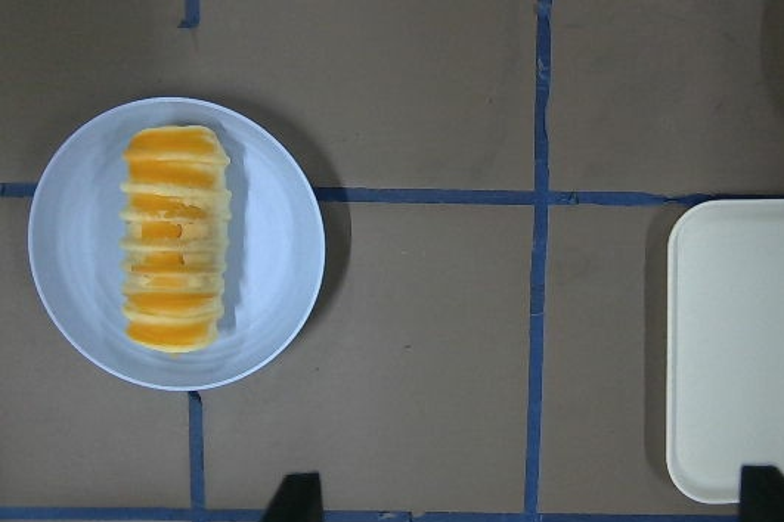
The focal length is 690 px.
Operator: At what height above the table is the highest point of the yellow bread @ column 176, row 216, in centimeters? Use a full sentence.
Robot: The top of the yellow bread @ column 176, row 216 is 4.6 centimetres above the table.
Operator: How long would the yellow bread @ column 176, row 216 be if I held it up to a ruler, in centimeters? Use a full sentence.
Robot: At full length, the yellow bread @ column 176, row 216 measures close to 14.9 centimetres.
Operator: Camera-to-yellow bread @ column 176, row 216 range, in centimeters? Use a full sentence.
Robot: The camera sees the yellow bread @ column 176, row 216 at a depth of 44.4 centimetres.
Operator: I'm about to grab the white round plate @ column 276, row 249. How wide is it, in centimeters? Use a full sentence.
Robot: The physical width of the white round plate @ column 276, row 249 comes out to 19.9 centimetres.
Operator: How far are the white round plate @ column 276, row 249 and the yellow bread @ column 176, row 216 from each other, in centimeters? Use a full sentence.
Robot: distance from the white round plate @ column 276, row 249 to the yellow bread @ column 176, row 216 is roughly 7.3 centimetres
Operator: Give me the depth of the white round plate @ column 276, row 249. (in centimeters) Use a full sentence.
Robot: The camera depth at the white round plate @ column 276, row 249 is 49.0 centimetres.
